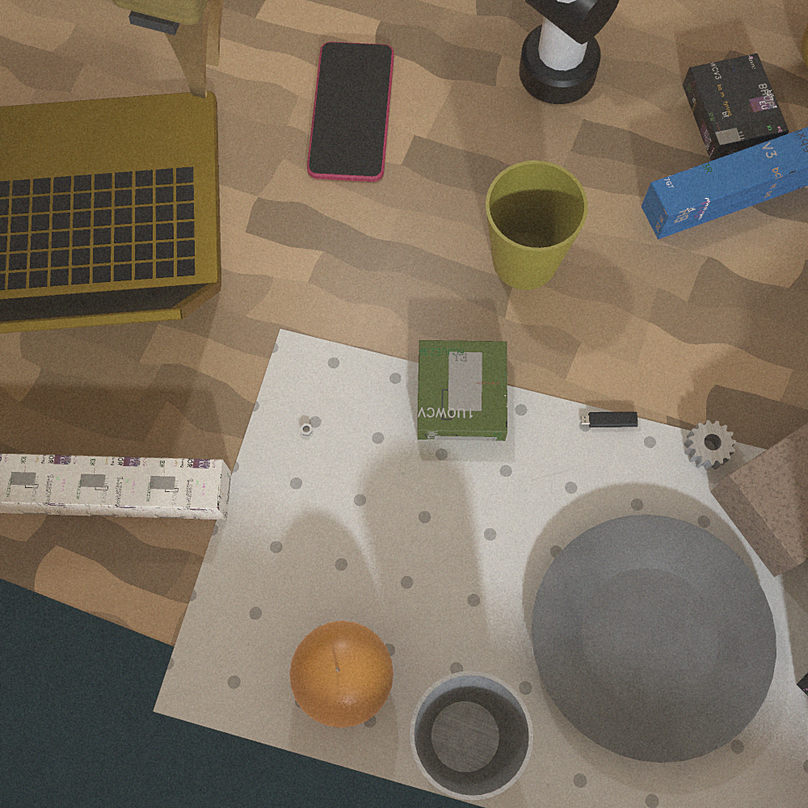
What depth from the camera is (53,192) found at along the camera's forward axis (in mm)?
966

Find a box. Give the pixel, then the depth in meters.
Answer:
(462, 390), 0.881 meters

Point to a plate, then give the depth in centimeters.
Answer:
(654, 638), 83.7 centimeters

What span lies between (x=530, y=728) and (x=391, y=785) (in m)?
0.732

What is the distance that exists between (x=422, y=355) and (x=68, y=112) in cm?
42.2

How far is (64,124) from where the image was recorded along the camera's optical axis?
989mm

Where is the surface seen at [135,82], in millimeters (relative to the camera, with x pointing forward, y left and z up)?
(1017, 262, 314)

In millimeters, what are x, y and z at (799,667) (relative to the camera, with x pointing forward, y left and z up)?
(832, -315, -210)

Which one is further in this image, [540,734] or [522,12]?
[522,12]

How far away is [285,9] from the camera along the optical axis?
3.415 feet

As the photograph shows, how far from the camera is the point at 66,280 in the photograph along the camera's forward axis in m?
0.937

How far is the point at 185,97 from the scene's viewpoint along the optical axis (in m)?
0.996

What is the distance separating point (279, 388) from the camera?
91.4 centimetres

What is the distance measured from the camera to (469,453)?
892mm

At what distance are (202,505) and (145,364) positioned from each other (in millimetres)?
159

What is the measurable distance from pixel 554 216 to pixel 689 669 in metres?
0.397

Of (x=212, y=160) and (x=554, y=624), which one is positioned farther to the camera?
(x=212, y=160)

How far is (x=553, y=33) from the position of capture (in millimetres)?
929

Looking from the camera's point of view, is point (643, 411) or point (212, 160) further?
point (212, 160)
